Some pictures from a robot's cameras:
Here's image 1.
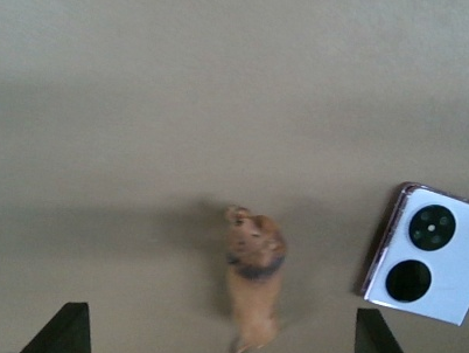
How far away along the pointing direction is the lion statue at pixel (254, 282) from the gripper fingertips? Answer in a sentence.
Moving straight along its axis, the tool tip reaches the level of the lion statue at pixel (254, 282) after 3.1 inches.
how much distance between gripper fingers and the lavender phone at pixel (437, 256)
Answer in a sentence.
From the fingertips, the distance to the lavender phone at pixel (437, 256) comes to 7.3 inches.
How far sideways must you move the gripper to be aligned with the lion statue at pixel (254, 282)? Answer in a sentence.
The lateral move that lines the hand up with the lion statue at pixel (254, 282) is 0.5 inches to the right.
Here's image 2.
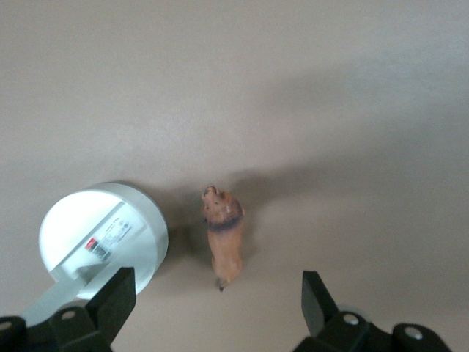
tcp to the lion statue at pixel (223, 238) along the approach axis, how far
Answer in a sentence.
The gripper's remaining advance to be level with the lion statue at pixel (223, 238) is 2.7 inches.
